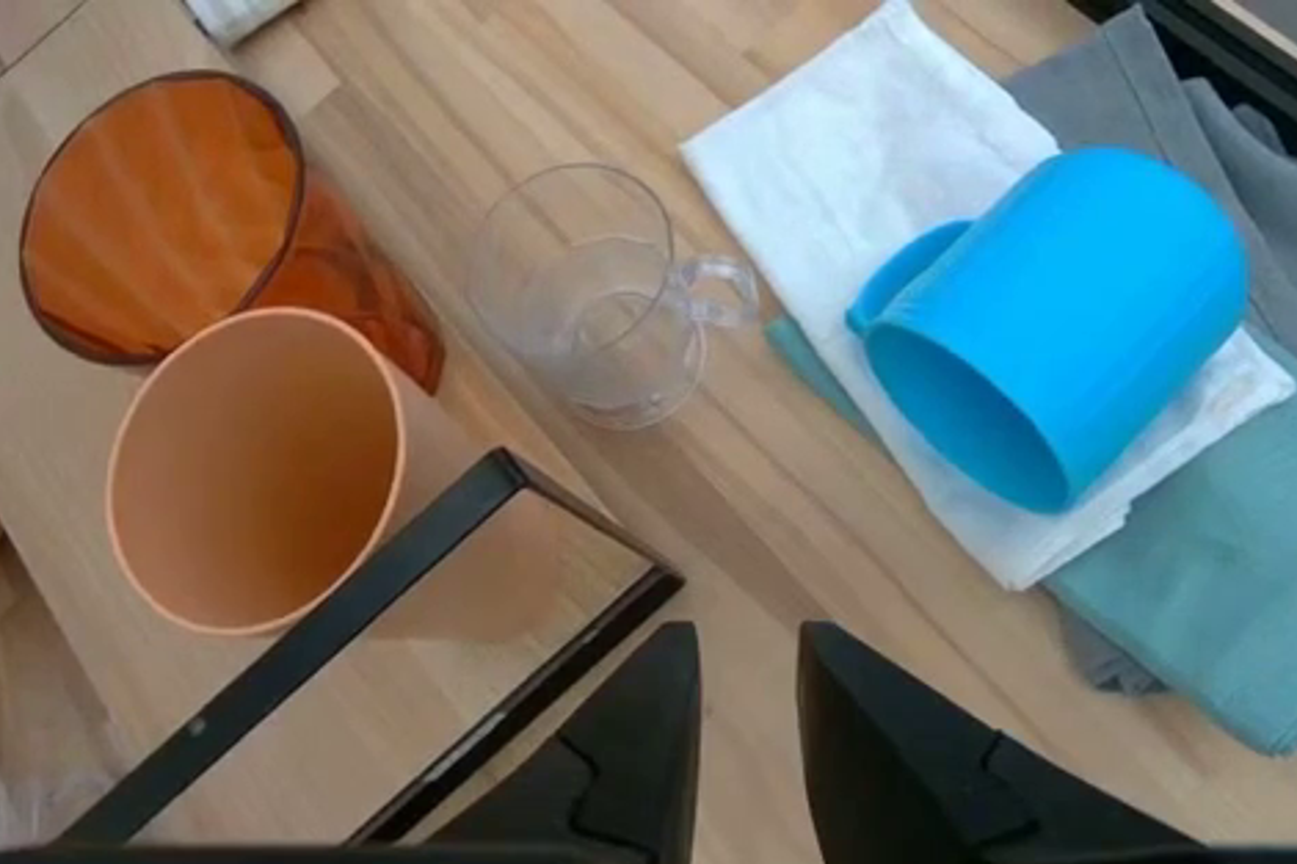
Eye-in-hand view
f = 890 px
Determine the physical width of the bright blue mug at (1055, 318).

11.0cm

